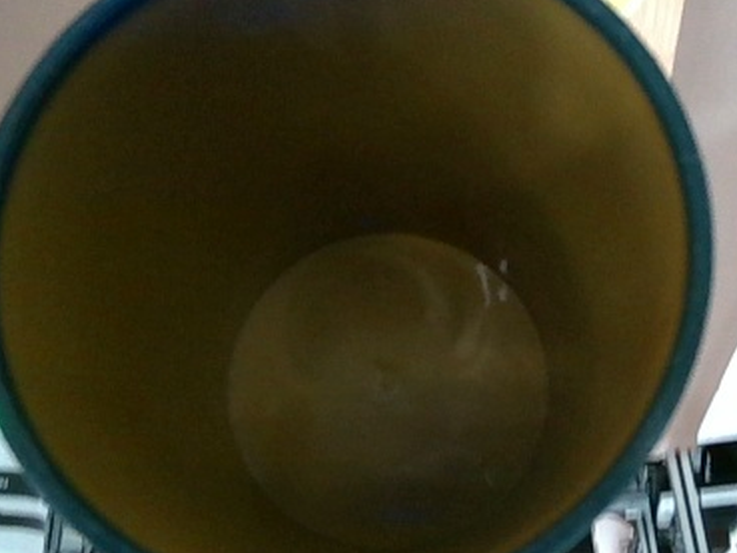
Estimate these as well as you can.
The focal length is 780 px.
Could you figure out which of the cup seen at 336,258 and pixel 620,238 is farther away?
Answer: It's the cup seen at 336,258.
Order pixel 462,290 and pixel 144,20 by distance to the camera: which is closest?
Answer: Pixel 144,20 is the nearer one.
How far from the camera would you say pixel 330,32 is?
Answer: About 11.3 cm.
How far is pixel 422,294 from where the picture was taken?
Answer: The depth is 17.3 cm.
